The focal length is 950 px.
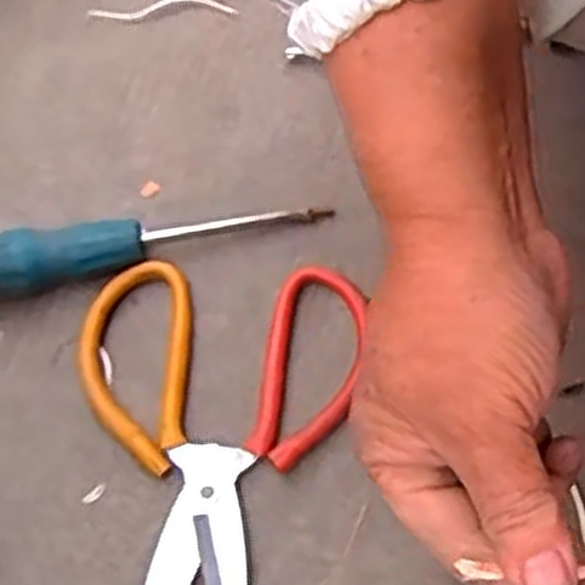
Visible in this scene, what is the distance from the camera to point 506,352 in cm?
27.3

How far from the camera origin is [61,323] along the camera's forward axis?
1.642 ft

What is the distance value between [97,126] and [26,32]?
0.300ft

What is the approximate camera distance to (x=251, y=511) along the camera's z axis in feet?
1.465

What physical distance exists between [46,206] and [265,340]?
0.461 ft

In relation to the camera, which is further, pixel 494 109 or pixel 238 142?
pixel 238 142

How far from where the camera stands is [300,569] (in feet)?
1.434

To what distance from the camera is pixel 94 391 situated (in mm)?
472

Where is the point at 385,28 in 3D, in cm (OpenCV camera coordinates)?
(2.8, -8.0, 28.1)

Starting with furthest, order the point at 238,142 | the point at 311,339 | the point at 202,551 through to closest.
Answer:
1. the point at 238,142
2. the point at 311,339
3. the point at 202,551

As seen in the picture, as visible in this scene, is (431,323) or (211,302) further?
(211,302)

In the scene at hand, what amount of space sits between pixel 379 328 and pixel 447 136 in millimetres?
62

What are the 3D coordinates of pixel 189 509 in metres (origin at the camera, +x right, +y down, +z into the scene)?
(-0.044, 0.096, 0.443)

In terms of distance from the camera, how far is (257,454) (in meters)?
0.454

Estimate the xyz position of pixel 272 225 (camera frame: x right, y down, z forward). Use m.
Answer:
(-0.010, -0.036, 0.506)

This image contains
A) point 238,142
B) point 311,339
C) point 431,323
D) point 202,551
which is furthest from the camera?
point 238,142

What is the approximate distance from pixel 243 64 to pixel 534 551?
0.366m

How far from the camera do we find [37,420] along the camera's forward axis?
0.478 m

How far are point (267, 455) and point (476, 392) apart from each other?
0.644ft

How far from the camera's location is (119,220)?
1.631 feet

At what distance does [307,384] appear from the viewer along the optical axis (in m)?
0.468

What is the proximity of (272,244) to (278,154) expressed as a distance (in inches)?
2.28
